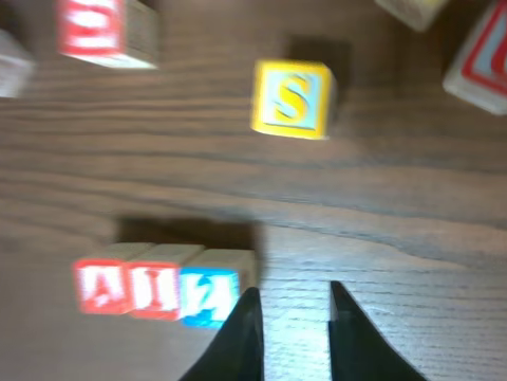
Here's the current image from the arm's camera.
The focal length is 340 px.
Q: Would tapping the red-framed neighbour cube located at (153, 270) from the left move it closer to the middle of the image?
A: Yes
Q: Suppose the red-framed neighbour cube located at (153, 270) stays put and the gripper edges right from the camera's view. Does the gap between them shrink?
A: No
